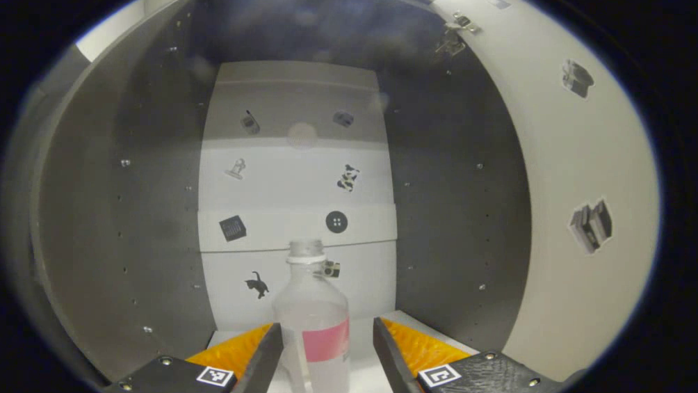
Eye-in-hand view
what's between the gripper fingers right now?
a clear plastic bottle
Find the real distance, not the image one, between the spot located at (315, 327) and the spot located at (460, 236). Round it. Tell me briefly.
I'd say 10 in.
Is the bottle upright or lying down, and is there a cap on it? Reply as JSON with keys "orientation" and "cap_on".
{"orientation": "upright", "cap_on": false}
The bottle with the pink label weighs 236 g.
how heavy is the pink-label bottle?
236 g
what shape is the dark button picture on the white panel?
It's round.
